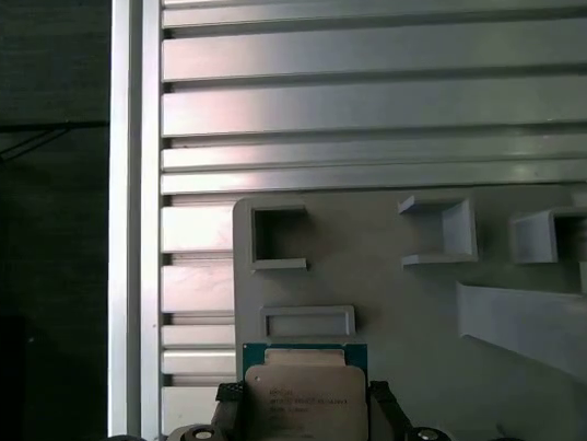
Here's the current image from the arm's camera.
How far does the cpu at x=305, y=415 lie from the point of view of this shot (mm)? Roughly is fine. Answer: roughly 149 mm
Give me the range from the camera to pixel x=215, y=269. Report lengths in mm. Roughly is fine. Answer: roughly 288 mm
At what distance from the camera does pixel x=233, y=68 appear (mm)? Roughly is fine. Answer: roughly 302 mm
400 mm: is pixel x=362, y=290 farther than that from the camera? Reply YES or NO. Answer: NO
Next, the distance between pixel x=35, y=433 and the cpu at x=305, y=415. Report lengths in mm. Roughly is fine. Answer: roughly 1258 mm
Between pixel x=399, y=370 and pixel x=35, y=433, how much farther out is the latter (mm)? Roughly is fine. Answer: roughly 817 mm
